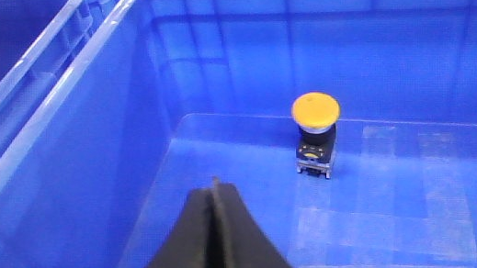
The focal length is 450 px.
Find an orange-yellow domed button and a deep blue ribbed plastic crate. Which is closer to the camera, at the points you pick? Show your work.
Orange-yellow domed button: at (315, 109), depth ≈ 35.9 cm
Deep blue ribbed plastic crate: at (176, 95), depth ≈ 46.4 cm
Depths: 35.9 < 46.4
Answer: orange-yellow domed button
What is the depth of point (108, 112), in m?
0.351
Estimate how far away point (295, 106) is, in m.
0.366
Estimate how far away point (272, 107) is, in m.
0.454
